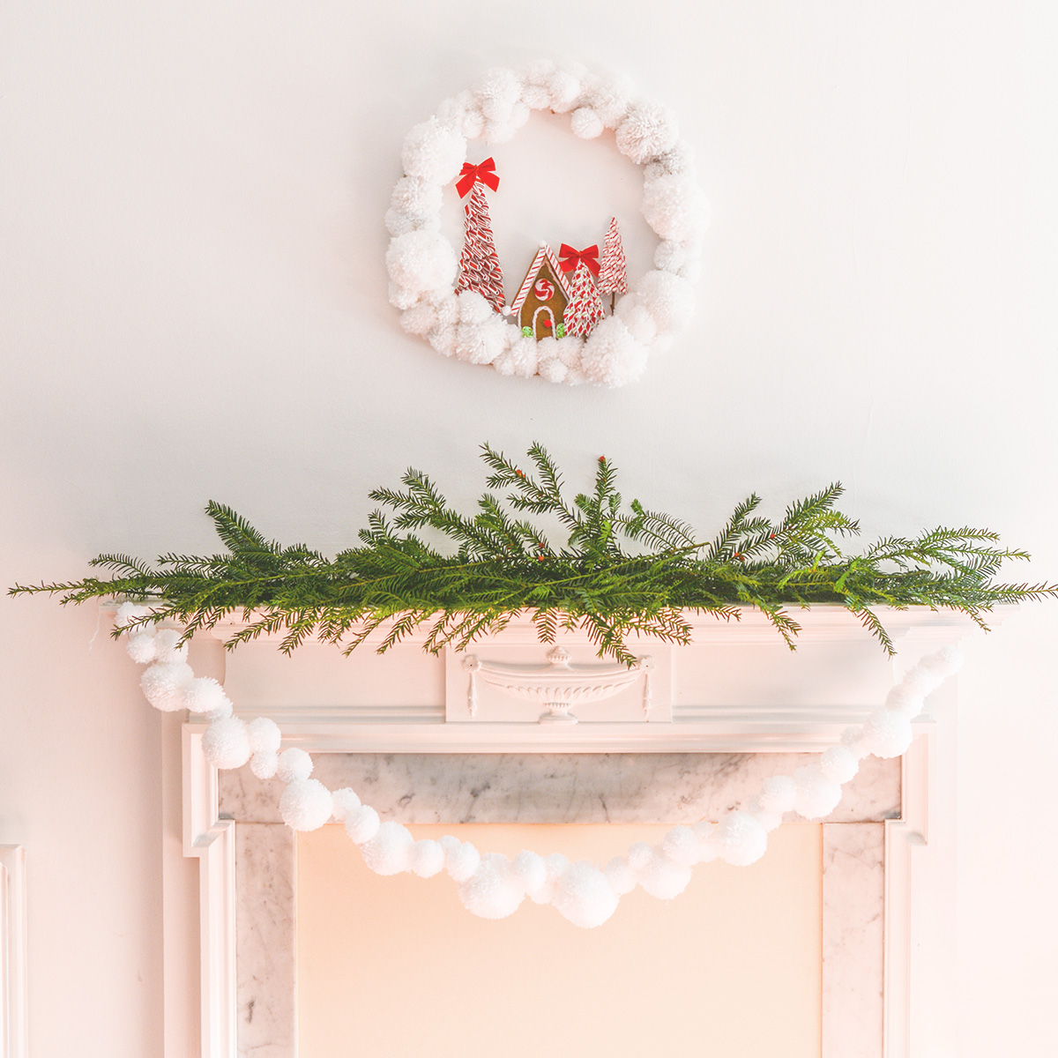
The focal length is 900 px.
### how far between the gingerbread house located at (541, 297) and the white mantel shelf located at (681, 714)
A rough figure will do. Tell me briefly.
Roughly 0.7 metres.

### Compute the depth of the white mantel shelf in camera coordinates. A rough figure will do. Tell me briefly.
The depth is 1.3 metres.

### How far from the camera would you say the garland string is? A rough figure will do. Tell me briefly.
Depth: 1.2 metres.

